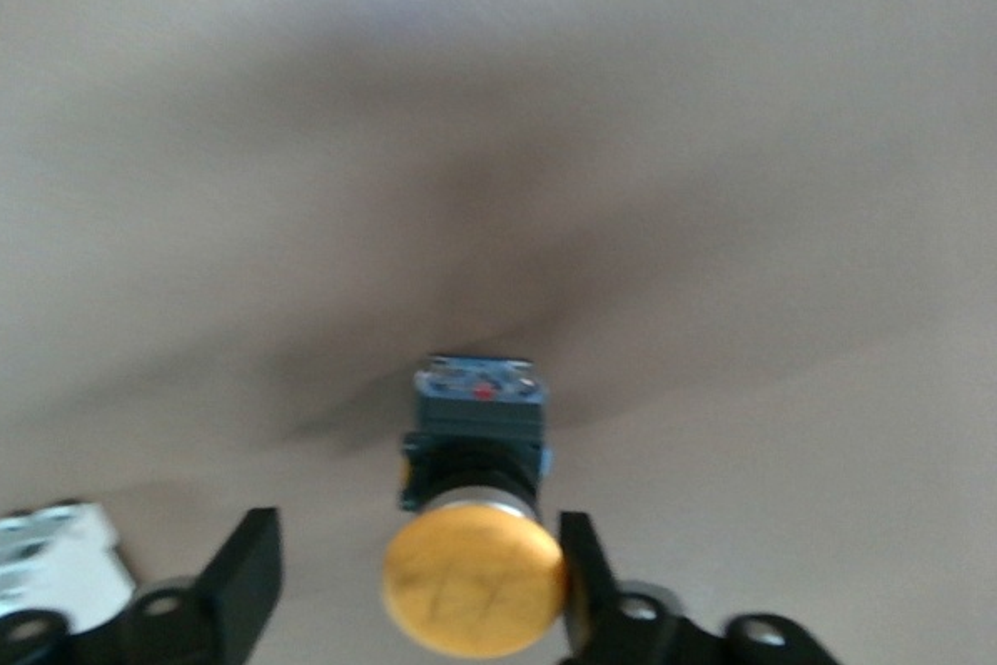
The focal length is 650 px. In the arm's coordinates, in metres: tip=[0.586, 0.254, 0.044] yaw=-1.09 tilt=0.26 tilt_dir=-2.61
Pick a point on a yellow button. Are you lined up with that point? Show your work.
Yellow button: at (475, 572)
Spot straight below the gripper: (424, 542)
Offset right in the image ≈ 0.011 m
Offset up in the image ≈ 0.019 m, after correcting for the viewing angle (in raw pixels, the point is below the landing spot)
Image right, in the arm's axes = (cos(yaw), sin(yaw)) = (cos(-1.09), sin(-1.09)) = (0.462, -0.887)
Image up, in the arm's axes = (-sin(yaw), cos(yaw)) = (0.887, 0.462)
Move = offset right × image right + offset up × image up = 0.011 × (0.462, -0.887) + 0.019 × (0.887, 0.462) = (0.022, -0.001) m
Target = tip + move = (0.586, 0.254) + (0.022, -0.001) = (0.608, 0.253) m
Distance to move = √(0.022² + (-0.001)²) = 0.022 m
Lined up (within 0.02 m)? 0.022 ≥ 0.02, so no
